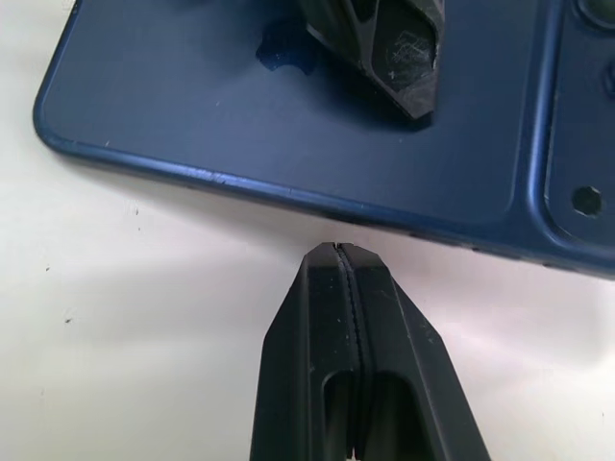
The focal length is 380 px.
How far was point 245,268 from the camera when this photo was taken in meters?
0.103

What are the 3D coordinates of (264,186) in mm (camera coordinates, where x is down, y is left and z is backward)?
(-10, 9, -91)

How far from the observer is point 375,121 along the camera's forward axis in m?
0.093

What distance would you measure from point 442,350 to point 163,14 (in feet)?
0.343

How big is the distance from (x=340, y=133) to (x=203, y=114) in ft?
0.111

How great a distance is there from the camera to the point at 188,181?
9.2 cm

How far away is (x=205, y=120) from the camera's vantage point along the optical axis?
0.304ft

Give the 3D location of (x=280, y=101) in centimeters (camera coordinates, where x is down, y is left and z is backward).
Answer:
(-3.2, 0.6, -9.5)

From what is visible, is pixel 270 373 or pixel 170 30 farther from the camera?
pixel 170 30

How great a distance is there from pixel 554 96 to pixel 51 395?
0.144m

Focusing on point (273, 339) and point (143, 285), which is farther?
point (143, 285)

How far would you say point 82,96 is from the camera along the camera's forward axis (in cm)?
9.4

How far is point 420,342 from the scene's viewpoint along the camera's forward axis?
0.206 ft

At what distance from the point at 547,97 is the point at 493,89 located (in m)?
0.013

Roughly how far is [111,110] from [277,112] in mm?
41

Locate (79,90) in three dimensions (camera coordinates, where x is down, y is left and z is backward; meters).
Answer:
(-0.035, 0.056, -0.094)

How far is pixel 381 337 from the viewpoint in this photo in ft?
0.202

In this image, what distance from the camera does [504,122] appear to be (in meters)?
0.092

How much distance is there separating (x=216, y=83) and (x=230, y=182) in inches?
1.04

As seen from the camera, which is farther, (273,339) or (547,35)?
(547,35)

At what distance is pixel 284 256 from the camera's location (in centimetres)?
10.3
